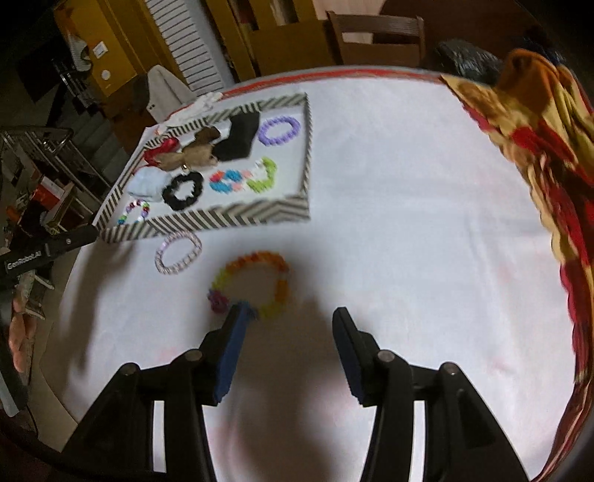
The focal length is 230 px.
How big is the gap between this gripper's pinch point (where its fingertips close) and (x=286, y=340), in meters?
0.048

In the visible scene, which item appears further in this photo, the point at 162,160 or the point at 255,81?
the point at 255,81

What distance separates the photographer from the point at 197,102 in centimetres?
47.5

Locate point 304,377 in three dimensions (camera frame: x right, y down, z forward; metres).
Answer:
(0.013, 0.091, 0.149)

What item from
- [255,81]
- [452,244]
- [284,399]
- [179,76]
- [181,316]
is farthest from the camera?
[179,76]

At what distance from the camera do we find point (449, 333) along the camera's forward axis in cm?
13.5

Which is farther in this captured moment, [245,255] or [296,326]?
[245,255]

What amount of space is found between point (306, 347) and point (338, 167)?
191mm

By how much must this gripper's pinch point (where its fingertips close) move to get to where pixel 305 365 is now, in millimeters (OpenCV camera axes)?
(13, 46, 24)

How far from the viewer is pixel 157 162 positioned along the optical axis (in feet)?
0.992

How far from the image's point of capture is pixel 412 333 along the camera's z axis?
0.476 ft

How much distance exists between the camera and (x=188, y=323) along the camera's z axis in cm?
19.1

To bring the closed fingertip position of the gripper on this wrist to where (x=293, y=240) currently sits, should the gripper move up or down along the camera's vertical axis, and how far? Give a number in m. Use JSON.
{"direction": "up", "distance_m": 0.048}

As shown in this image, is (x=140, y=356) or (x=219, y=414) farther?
(x=140, y=356)

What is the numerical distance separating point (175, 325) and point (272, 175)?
19.1 centimetres

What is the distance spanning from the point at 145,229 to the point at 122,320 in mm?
116

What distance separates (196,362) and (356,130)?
1.036 ft

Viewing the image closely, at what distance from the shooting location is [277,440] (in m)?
0.128

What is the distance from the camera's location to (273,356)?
0.533ft

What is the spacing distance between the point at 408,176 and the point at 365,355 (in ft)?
0.692

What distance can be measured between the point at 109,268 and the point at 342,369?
328 millimetres

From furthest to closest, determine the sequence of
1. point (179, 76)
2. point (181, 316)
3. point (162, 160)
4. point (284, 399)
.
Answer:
point (179, 76), point (162, 160), point (181, 316), point (284, 399)

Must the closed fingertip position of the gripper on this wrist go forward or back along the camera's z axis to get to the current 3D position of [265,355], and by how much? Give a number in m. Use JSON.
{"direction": "forward", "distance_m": 0.035}

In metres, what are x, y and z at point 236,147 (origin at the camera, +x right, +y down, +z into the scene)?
(-0.065, -0.138, 0.268)

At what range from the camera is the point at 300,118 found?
309mm

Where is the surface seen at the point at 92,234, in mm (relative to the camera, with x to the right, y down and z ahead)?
(-191, -19, 163)

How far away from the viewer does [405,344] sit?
0.142 meters
